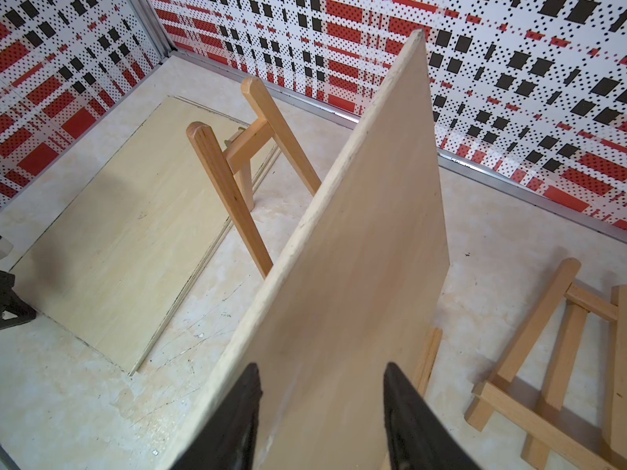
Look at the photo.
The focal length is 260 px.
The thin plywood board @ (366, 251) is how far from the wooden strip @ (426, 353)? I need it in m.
About 0.246 metres
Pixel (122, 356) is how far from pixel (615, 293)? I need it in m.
About 0.734 metres
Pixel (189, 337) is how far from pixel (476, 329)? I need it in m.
About 0.438 metres
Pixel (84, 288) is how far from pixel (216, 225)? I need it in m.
About 0.235 metres
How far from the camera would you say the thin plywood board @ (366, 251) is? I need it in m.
About 0.163 metres
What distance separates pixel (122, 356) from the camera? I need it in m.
About 0.405 metres
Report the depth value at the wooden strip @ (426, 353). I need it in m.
About 0.338 metres
